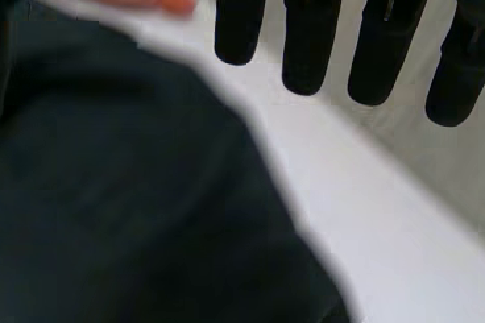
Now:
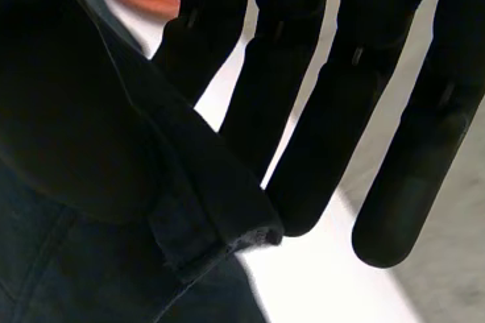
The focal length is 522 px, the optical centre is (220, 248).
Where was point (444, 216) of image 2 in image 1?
[480, 128]
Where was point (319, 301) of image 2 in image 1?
[383, 247]
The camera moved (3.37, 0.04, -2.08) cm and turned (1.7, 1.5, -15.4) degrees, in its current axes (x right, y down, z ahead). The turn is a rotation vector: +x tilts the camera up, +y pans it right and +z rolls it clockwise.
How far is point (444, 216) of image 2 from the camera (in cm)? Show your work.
In image 1: (480, 128)
Lens distortion: small
Without the rotation = (480, 128) rotated by (-1.7, -1.5, 15.4) degrees = (482, 216)
Shift in x = 482 − 444 = 38 px
Pixels from centre = 482 − 220 = 262 px
Depth = (focal length × move right − pixels from centre × move ahead) ÷ shift = (522 × 3.37 − 262 × (-2.08)) ÷ 38 = (1759.14 − (-544.96)) ÷ 38 = 2304.1 ÷ 38 = 60.6 cm
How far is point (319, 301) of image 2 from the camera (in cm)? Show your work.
In image 1: (383, 247)
Lens distortion: small
Without the rotation = (383, 247) rotated by (-1.7, -1.5, 15.4) degrees = (361, 304)
Shift in x = 361 − 319 = 42 px
Pixels from centre = 361 − 220 = 141 px
Depth = (focal length × move right − pixels from centre × move ahead) ÷ shift = (522 × 3.37 − 141 × (-2.08)) ÷ 42 = (1759.14 − (-293.28)) ÷ 42 = 2052.42 ÷ 42 = 48.9 cm
